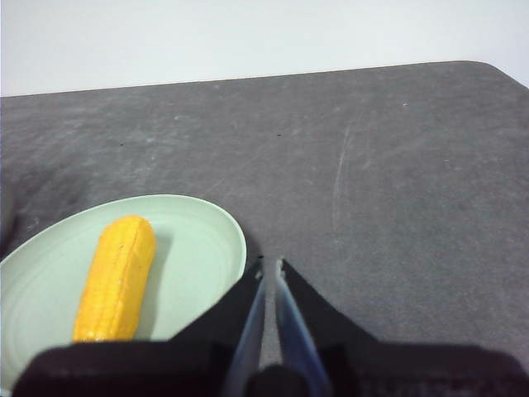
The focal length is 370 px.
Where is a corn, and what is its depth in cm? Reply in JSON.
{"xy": [112, 295], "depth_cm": 24.2}
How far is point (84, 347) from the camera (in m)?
0.056
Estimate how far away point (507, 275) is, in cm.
27.3
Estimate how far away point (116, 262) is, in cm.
26.5
